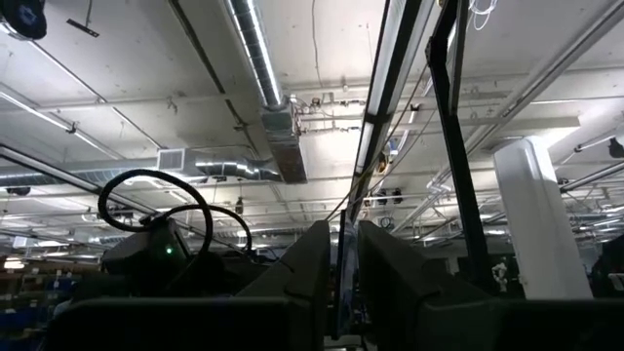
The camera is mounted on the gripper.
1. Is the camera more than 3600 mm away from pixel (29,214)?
Yep
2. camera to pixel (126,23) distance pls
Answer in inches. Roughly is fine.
It's 88 in away.
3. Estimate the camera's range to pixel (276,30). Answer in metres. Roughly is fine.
I'd say 2.29 m.
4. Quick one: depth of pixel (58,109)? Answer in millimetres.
3021 mm or so.
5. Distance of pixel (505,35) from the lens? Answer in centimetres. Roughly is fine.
Roughly 242 cm.
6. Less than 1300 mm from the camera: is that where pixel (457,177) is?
Yep
